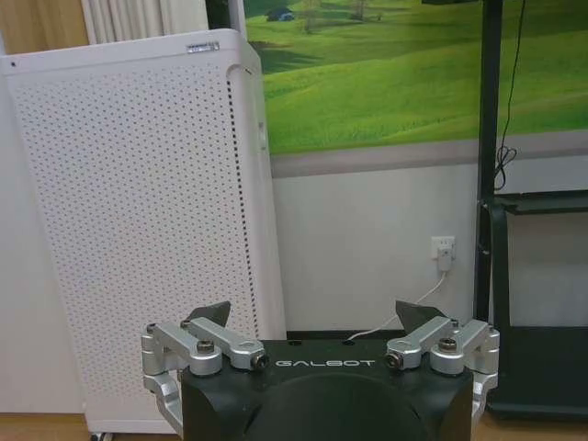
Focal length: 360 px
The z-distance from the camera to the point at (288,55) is 123.3 cm.
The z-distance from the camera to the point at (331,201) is 133.8 cm.
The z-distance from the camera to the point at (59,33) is 102.8 cm.
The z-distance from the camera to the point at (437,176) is 127.0 cm.
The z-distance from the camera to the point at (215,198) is 82.6 cm.
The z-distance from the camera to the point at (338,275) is 140.6 cm.
